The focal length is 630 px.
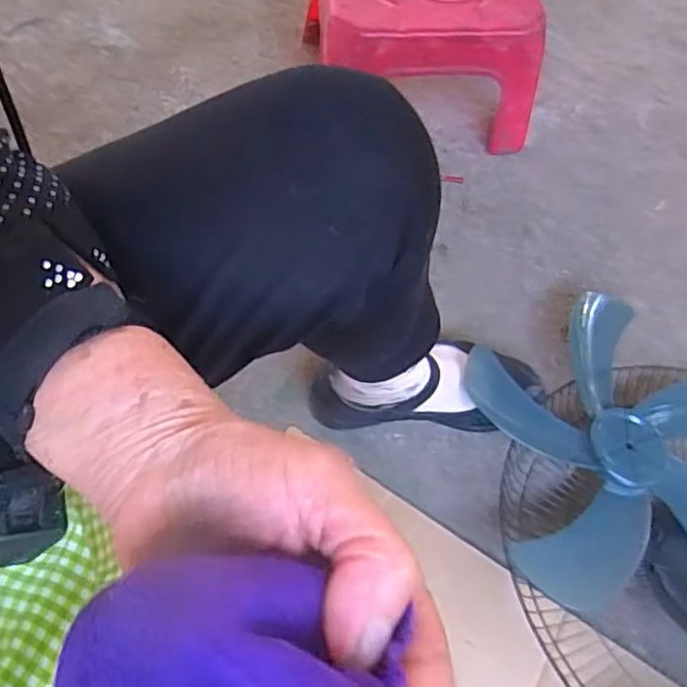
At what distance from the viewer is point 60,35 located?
0.99 m

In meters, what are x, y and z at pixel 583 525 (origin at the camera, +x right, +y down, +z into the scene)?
(0.221, 0.164, 0.622)

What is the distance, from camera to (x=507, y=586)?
0.61 m

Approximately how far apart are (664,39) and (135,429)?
3.866ft

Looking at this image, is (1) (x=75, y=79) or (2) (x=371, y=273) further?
(1) (x=75, y=79)

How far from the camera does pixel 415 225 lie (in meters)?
0.30

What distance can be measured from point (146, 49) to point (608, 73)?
0.74 meters

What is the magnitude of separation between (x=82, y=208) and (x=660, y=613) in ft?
2.04

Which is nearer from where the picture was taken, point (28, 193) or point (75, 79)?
point (28, 193)

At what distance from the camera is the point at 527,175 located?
875 mm

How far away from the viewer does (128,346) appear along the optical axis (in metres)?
0.23

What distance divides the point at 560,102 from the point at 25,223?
89.4 cm

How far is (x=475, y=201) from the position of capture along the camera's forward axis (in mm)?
850

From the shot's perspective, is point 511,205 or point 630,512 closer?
point 630,512

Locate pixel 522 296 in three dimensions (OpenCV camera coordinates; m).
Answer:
(0.216, -0.060, 0.776)

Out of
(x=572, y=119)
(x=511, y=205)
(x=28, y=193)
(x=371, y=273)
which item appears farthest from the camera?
(x=572, y=119)

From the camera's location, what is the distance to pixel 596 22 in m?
1.06

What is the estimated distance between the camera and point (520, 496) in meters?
0.65

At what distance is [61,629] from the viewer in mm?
369

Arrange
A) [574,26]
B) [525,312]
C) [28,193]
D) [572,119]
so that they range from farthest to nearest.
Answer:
[574,26] → [572,119] → [525,312] → [28,193]

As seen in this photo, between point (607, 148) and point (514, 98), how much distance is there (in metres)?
0.18

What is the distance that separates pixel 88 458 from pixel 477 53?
0.71 m

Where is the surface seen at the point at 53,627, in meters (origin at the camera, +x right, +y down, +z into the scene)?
(-0.163, 0.157, 0.369)
